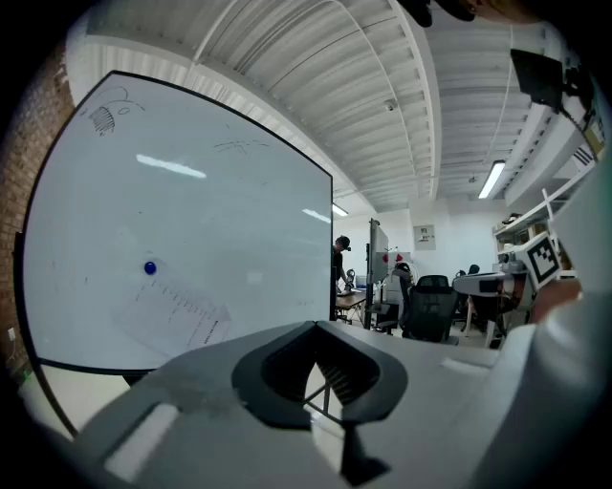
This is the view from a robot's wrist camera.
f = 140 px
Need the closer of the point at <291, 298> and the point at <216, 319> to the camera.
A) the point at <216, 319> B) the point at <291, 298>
A
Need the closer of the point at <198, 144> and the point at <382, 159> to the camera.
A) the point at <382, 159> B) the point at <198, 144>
B
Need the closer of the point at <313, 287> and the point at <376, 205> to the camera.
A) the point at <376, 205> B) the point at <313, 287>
B
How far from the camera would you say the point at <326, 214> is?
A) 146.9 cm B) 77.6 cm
B
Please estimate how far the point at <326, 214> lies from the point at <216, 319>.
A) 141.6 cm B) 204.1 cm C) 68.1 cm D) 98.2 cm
C
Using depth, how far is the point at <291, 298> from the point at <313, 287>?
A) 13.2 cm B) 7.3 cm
A
